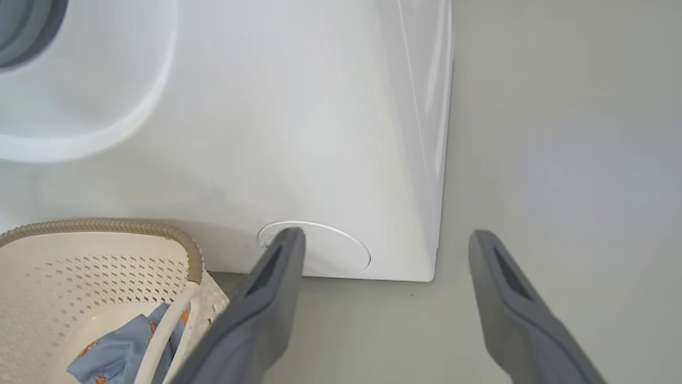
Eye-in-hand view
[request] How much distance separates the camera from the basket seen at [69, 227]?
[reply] Close to 0.425 m.
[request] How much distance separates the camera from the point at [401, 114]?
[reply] Close to 0.241 m.
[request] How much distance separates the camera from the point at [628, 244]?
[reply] Close to 0.386 m.
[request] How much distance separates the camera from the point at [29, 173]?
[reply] Close to 0.375 m.
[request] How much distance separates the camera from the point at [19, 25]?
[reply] Close to 0.254 m.
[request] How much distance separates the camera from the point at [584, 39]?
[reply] Close to 0.568 m.
